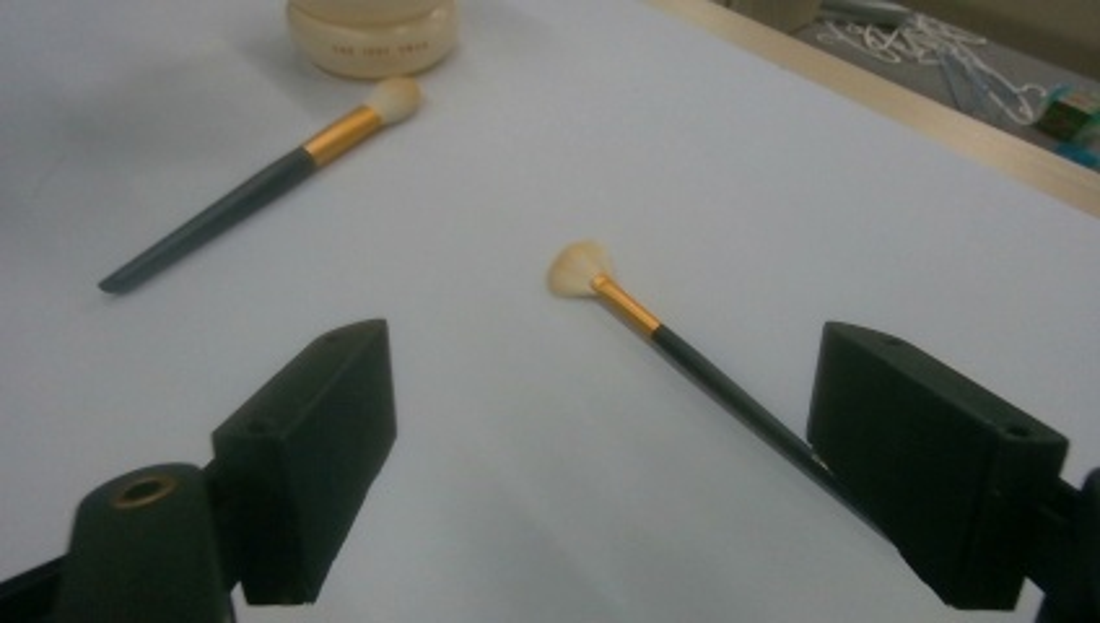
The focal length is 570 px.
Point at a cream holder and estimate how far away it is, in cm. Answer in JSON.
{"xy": [364, 37], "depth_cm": 31.1}
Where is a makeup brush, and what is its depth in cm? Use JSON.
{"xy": [390, 102], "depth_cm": 29.8}
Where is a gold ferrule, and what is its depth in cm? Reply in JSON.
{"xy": [361, 123], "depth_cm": 28.9}
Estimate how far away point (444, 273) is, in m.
0.240
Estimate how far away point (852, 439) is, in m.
0.089
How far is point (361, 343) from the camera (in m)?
0.087
